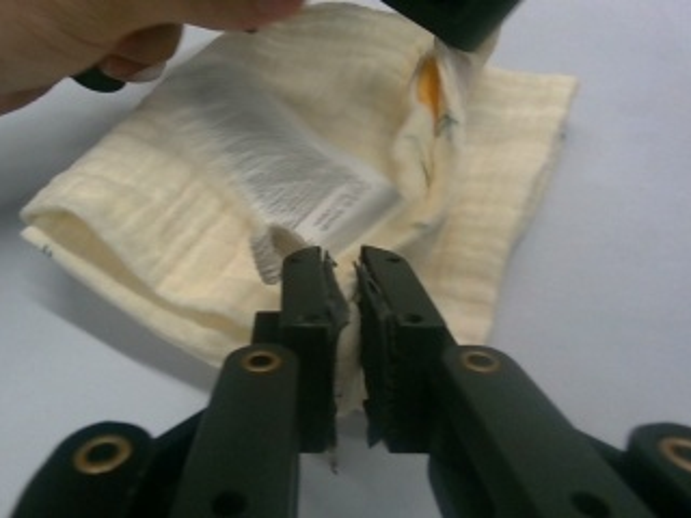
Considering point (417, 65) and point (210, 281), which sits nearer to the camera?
point (210, 281)

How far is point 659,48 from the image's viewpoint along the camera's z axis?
208 mm

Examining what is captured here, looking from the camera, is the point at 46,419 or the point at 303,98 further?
the point at 303,98

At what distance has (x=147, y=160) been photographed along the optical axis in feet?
0.45

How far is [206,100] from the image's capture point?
15.7 cm

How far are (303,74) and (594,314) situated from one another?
0.12m

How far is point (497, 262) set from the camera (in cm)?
12.5

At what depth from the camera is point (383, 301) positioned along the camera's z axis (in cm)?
8.5

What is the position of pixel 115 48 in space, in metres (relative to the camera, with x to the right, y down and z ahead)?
(-0.074, -0.067, 0.143)

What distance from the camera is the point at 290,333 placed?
2.93 inches

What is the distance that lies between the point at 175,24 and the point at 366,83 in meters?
0.06

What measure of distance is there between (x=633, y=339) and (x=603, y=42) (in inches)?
5.72

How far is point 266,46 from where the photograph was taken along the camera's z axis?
167 mm

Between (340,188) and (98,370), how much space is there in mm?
91

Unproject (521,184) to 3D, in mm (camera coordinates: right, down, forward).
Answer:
(51, -22, 143)

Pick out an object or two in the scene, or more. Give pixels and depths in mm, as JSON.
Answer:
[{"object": "cloth", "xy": [171, 268], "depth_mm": 111}]

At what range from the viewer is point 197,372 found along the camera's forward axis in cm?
13.2

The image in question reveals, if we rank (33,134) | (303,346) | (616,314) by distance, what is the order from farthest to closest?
(33,134), (616,314), (303,346)
